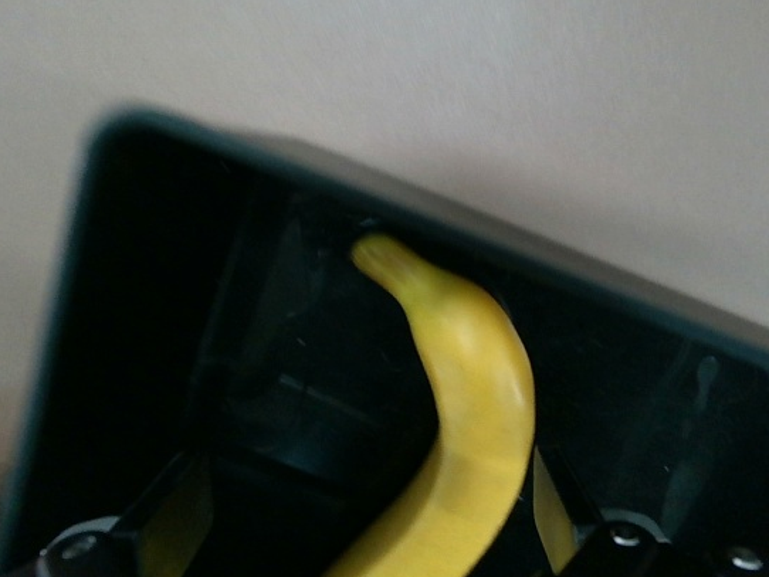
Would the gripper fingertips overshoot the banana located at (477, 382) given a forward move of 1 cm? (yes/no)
No
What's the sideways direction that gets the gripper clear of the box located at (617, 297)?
left
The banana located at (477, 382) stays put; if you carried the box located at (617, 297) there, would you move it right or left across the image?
left
